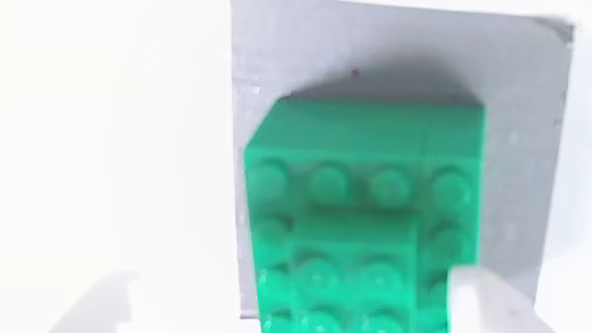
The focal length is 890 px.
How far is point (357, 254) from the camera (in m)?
0.111
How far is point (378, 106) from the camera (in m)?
0.129
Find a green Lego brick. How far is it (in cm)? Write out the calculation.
Pixel: (362, 190)
Opposite edges: (252, 221), (478, 230)
Size in the image = sqrt((478 - 252)^2 + (230 - 221)^2) = 226 px
Actual size ≈ 3.0 cm
Depth = focal length * actual size / size in the image = 890 * 3.0 / 226 = 11.8 cm
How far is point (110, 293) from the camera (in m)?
0.102
